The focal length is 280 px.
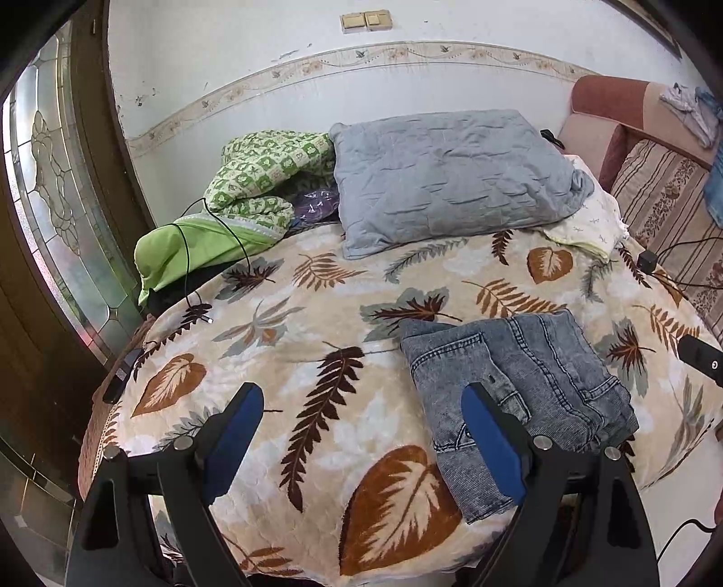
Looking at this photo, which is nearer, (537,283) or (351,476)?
(351,476)

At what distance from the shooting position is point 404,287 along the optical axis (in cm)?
48.6

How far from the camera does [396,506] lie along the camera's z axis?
21.5cm

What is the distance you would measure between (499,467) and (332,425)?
24.6cm

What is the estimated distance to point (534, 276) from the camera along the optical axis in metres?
0.450

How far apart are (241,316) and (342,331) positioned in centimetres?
21.9

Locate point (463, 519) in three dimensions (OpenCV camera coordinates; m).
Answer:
(0.098, 0.199, 0.196)

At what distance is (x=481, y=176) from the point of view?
1.721ft

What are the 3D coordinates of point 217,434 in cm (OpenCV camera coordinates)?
(-4.7, 4.1, 7.6)

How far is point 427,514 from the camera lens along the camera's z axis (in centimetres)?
20.5

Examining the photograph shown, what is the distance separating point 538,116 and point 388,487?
127.5 centimetres

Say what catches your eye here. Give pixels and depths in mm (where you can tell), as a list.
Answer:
- leaf-patterned blanket [315,324]: 441 mm
- white pillow [588,225]: 459 mm
- green quilt [253,181]: 600 mm
- glazed door [53,203]
- grey quilted pillow [451,181]: 534 mm

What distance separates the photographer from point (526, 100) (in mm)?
696

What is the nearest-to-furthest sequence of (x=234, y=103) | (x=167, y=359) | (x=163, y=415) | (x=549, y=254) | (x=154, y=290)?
(x=163, y=415) < (x=167, y=359) < (x=549, y=254) < (x=154, y=290) < (x=234, y=103)

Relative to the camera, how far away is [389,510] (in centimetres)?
21.3

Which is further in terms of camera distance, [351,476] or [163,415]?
[163,415]

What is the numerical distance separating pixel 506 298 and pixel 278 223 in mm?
539

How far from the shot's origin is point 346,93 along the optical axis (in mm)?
745
